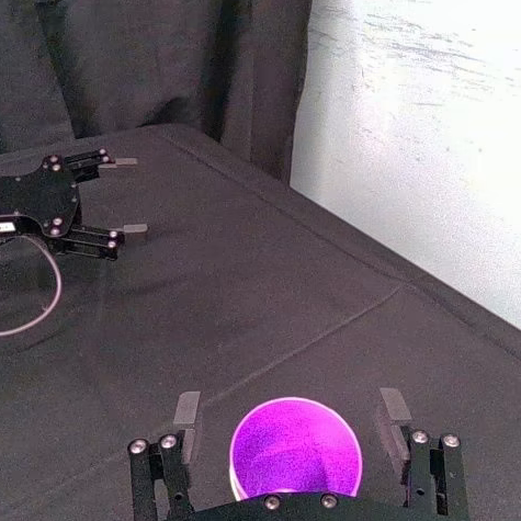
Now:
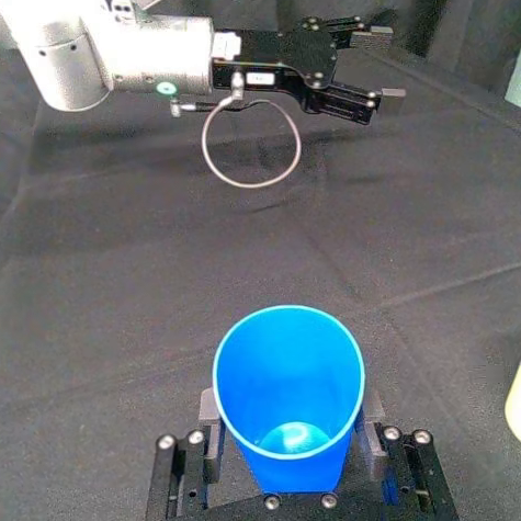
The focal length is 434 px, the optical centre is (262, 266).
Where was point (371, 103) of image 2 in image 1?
[112, 244]
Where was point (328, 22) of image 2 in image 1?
[70, 159]
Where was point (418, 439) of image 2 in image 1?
on the gripper
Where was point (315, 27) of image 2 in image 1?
[56, 167]
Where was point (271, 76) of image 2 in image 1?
[10, 224]
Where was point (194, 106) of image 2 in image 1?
out of view
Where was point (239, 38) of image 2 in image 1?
out of view
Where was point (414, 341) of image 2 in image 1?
hidden
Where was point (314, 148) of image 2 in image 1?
[98, 259]
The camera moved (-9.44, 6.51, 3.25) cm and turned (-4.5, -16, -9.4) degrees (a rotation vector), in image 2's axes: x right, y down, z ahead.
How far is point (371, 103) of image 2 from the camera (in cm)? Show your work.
Match in image 1: (112, 244)
Lens distortion: small
Without the rotation = (112, 244) rotated by (4.5, 16, 9.4) degrees = (246, 198)
Disparity in x = 246 - 371 = -125 px
Pixels from centre = 246 - 262 = -16 px
Depth = (focal length × move right - pixels from centre × move ahead) / disparity = (434 × (-9.44) - (-16) × 3.25) / (-125) = (-4096.96 - (-52)) / (-125) = -4044.96 / (-125) = 32.4 cm
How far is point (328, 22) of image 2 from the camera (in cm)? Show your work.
Match in image 1: (70, 159)
Lens distortion: small
Without the rotation = (70, 159) rotated by (4.5, 16, 9.4) degrees = (220, 112)
Disparity in x = 220 - 328 = -108 px
Pixels from centre = 220 - 262 = -42 px
Depth = (focal length × move right - pixels from centre × move ahead) / disparity = (434 × (-9.44) - (-42) × 3.25) / (-108) = (-4096.96 - (-136.5)) / (-108) = -3960.46 / (-108) = 36.7 cm
